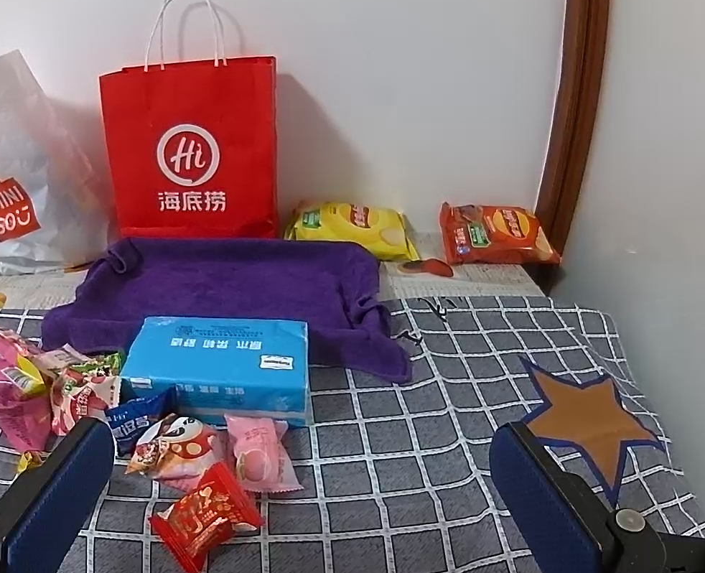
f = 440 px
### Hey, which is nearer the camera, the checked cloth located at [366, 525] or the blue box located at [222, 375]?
I'd say the checked cloth.

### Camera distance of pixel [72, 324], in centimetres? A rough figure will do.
Looks like 39 centimetres.

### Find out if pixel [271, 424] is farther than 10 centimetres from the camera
Yes

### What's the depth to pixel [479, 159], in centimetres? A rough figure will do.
Around 69 centimetres.

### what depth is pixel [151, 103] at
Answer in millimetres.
478 millimetres from the camera.

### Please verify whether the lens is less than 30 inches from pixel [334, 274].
Yes

